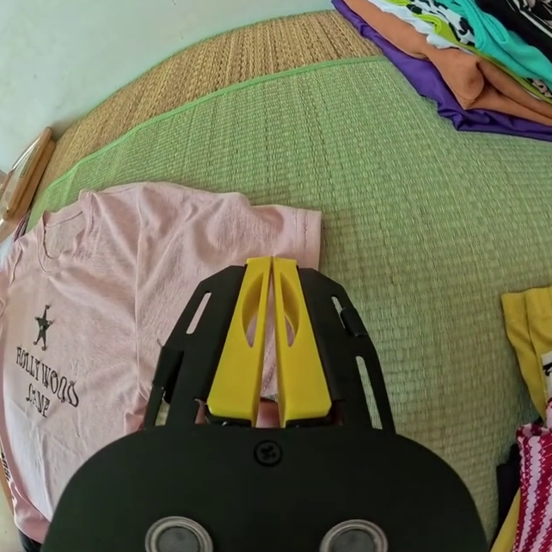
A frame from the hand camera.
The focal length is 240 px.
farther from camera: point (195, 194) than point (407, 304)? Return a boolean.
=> true
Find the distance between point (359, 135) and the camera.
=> 19 cm
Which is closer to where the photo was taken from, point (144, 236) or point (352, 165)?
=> point (352, 165)
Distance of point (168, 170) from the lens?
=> 24 cm
